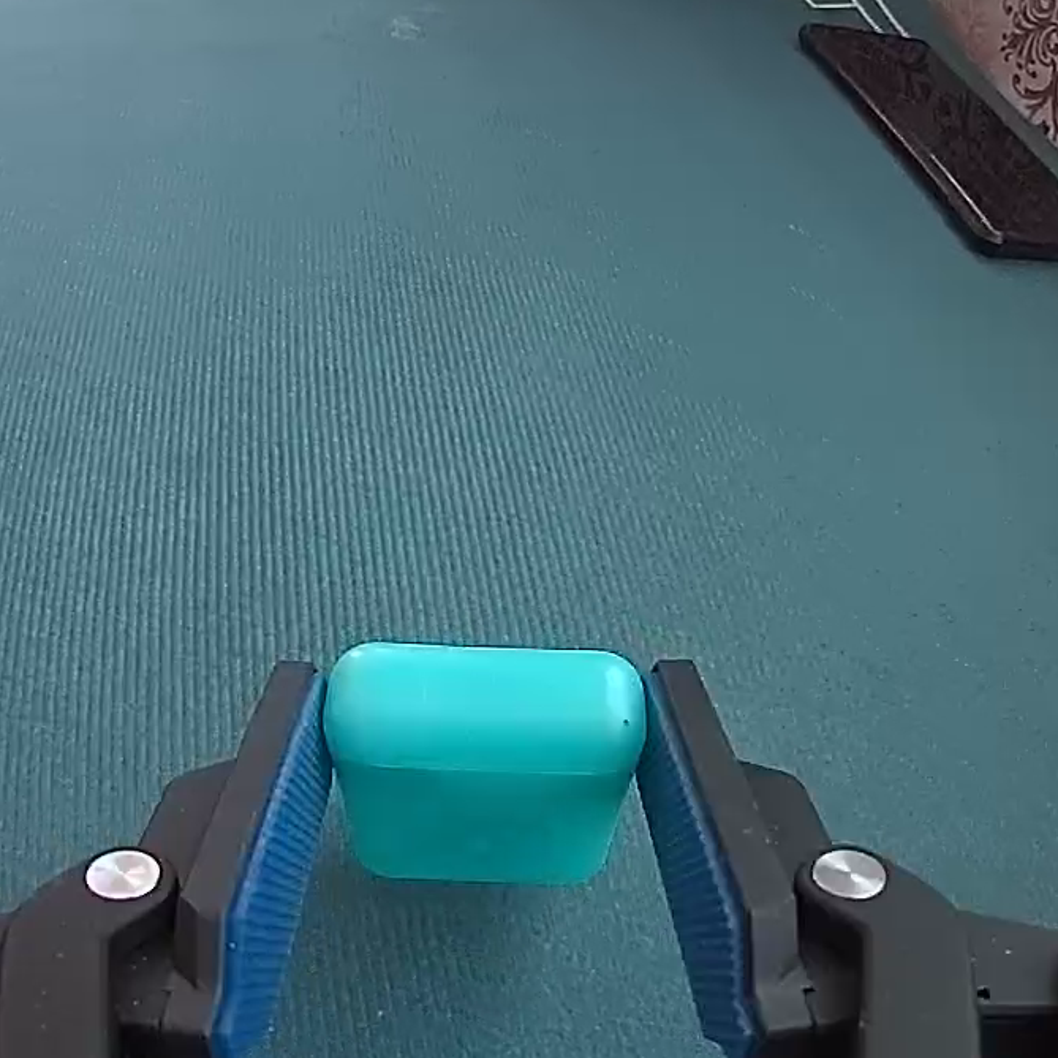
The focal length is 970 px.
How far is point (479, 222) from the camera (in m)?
0.276
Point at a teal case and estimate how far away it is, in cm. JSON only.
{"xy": [486, 766], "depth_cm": 11.1}
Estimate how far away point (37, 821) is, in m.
0.148
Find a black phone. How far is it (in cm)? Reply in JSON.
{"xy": [978, 166], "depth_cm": 33.4}
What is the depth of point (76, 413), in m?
0.211
